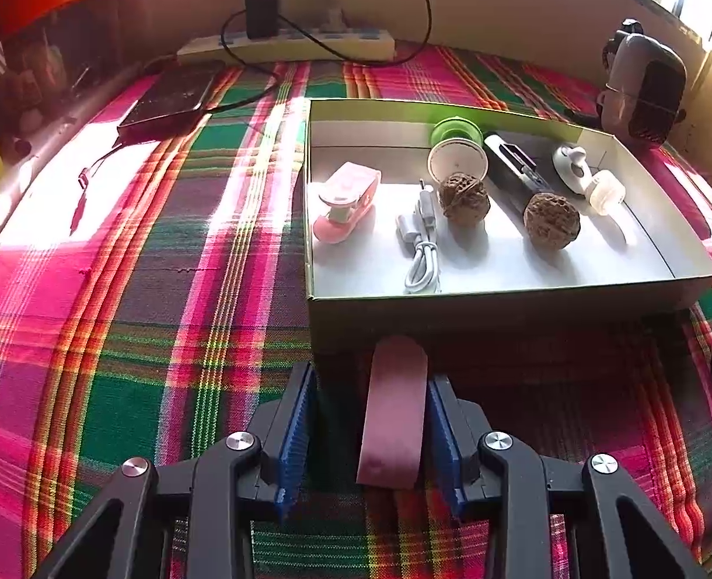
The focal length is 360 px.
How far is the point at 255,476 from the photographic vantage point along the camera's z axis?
73 mm

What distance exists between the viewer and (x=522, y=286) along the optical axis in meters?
0.161

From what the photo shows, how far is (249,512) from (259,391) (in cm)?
6.2

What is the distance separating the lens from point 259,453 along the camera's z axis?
77 millimetres

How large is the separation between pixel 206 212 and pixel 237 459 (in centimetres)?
14.7

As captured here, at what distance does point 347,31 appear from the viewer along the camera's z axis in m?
0.356

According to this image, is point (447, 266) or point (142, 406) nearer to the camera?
point (142, 406)

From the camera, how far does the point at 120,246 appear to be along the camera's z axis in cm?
16.5

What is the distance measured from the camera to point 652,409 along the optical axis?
0.402 ft

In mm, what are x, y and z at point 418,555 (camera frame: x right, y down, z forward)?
(19, 87, 93)

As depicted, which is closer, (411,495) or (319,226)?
(411,495)

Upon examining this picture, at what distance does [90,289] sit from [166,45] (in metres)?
0.463

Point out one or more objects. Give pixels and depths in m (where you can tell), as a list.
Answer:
- pink tape dispenser (347,202): 0.150 m
- white cable (421,248)
- green-and-white spool (456,149): 0.180 m
- dusty-pink block (392,410): 0.103 m
- white box (512,287)

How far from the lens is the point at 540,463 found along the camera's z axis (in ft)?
0.224

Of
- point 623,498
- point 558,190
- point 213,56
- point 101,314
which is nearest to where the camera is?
point 623,498

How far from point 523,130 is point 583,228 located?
0.082 m

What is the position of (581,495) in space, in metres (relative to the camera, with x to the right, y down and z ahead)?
(0.052, 0.048, 0.061)

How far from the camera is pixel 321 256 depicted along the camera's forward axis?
163 millimetres
